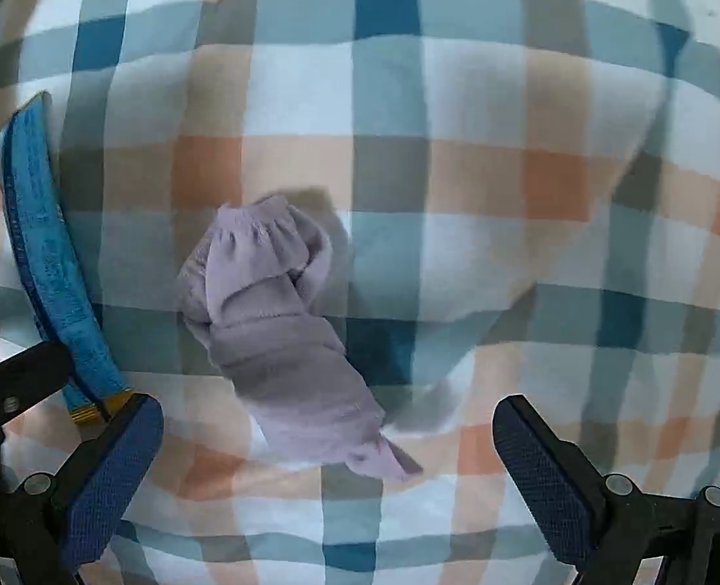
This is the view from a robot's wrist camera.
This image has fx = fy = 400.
Measured from the camera, the spot at pixel [160, 399] is 16.4 cm away.
Going straight from the spot at pixel [160, 399] to the spot at pixel [379, 94] covers 16.2 cm.
The range from the camera to the spot at pixel [474, 74] is 13.7 cm.
The photo places the spot at pixel [12, 143] at a depth of 13.6 cm.
Depth comparison of the spot at pixel [629, 456] and the spot at pixel [367, 72]: the farther is the spot at pixel [629, 456].
The estimated depth of the spot at pixel [559, 149] from the camera is 14.5 cm.
Relative to the camera, the spot at pixel [379, 94] sits at a depth of 14.1 cm.
